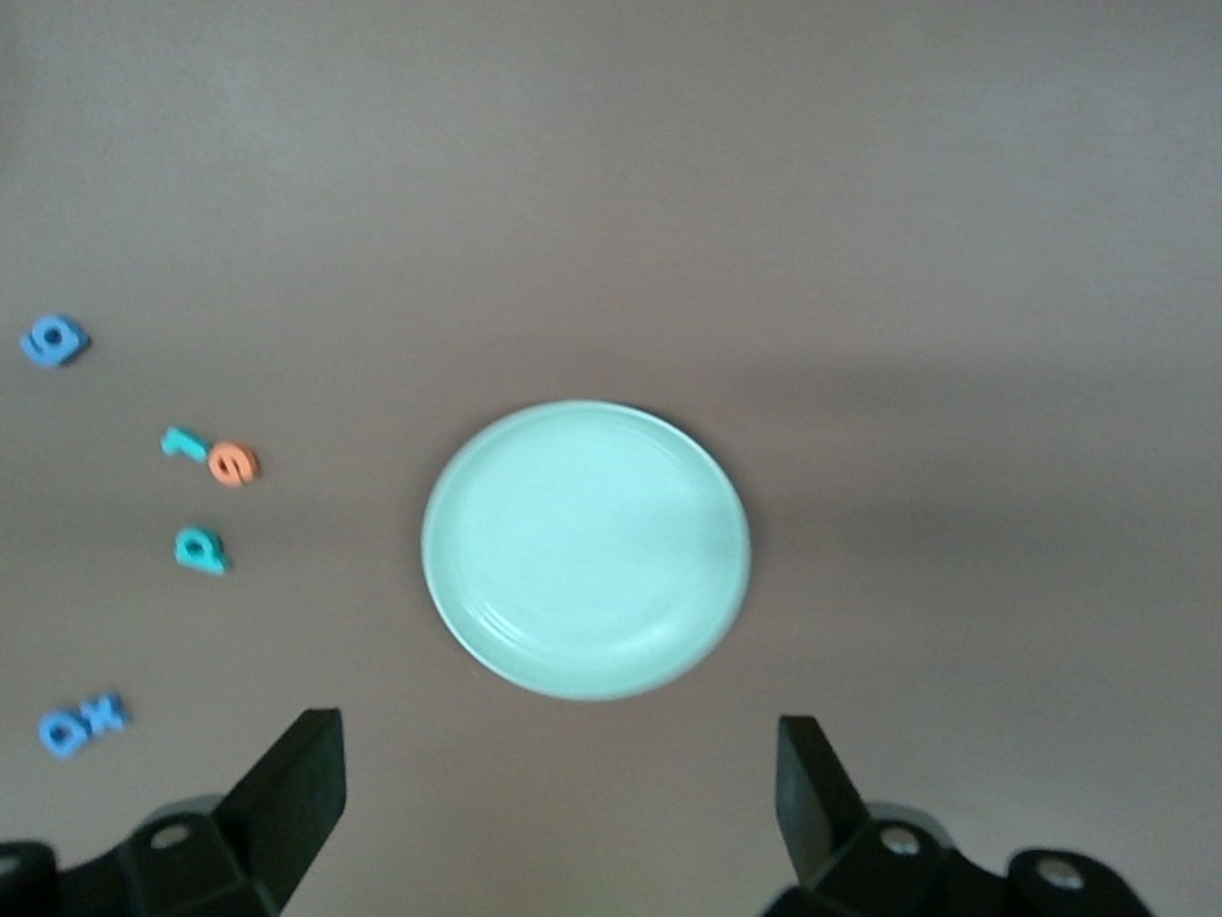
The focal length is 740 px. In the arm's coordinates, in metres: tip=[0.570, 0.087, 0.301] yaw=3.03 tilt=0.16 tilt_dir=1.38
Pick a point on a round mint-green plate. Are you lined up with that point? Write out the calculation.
Round mint-green plate: at (587, 545)
Spot straight below the gripper: (597, 427)
Gap right in the image ≈ -0.009 m
Gap up in the image ≈ -0.079 m
Image right, in the arm's axes = (cos(yaw), sin(yaw)) = (cos(3.03), sin(3.03)) = (-0.994, 0.111)
Image up, in the arm's axes = (-sin(yaw), cos(yaw)) = (-0.111, -0.994)
Move = gap right * image right + gap up * image up = -0.009 * (-0.994, 0.111) + (-0.079) * (-0.111, -0.994) = (0.018, 0.078) m
New position = tip + move = (0.570, 0.087) + (0.018, 0.078) = (0.588, 0.165) m
Length of the move = sqrt(0.018^2 + 0.078^2) = 0.080 m
Lined up (within 0.02 m)? 0.080 >= 0.02, so no
